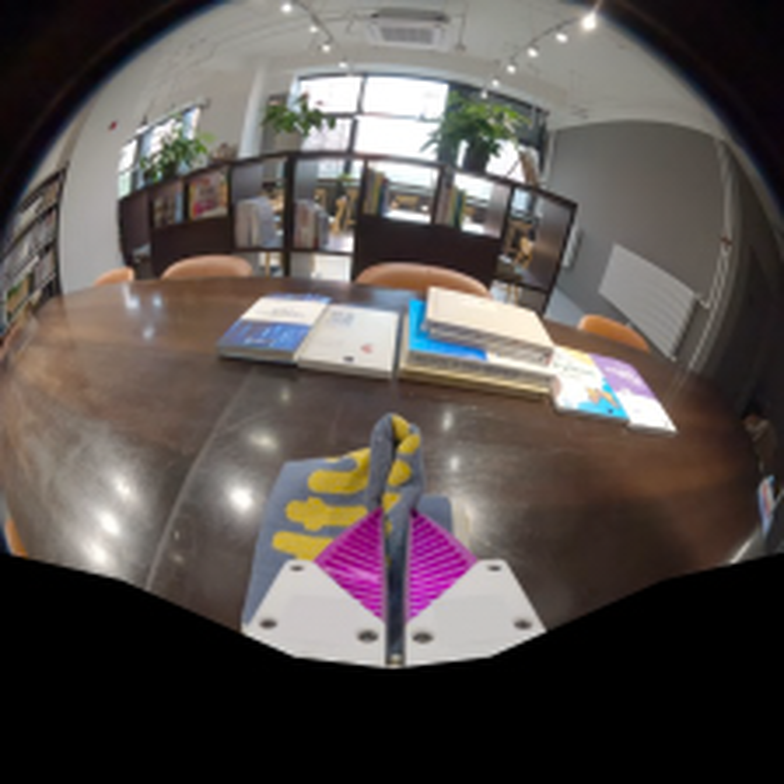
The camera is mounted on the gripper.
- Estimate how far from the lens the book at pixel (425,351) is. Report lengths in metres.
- 0.46 m
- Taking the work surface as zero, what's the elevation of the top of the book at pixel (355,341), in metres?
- 0.02 m
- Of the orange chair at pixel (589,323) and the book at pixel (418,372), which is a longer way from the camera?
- The orange chair
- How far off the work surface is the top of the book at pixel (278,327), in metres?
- 0.03 m
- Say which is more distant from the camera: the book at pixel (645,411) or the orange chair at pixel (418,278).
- The orange chair
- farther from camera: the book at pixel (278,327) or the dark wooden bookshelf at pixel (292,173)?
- The dark wooden bookshelf
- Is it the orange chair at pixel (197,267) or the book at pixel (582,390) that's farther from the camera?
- The orange chair
